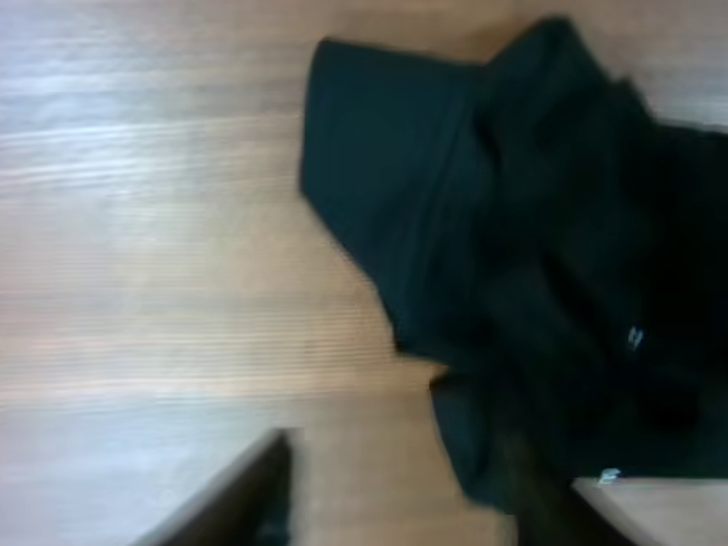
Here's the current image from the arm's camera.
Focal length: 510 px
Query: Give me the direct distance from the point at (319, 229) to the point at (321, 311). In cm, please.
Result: 4.1 cm
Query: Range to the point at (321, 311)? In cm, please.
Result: 25.3 cm
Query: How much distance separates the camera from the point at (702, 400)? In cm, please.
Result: 25.2 cm
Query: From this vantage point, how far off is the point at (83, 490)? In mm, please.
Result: 273 mm
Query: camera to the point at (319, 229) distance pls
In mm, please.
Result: 242 mm
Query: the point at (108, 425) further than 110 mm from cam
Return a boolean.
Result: True
